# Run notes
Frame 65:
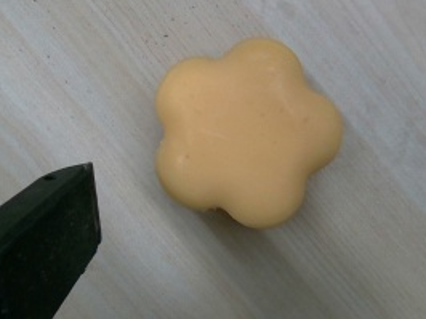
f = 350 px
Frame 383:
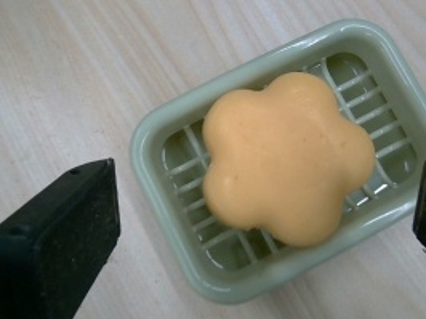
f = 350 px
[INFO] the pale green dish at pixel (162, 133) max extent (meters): 0.12
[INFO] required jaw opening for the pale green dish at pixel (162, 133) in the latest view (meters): 0.09
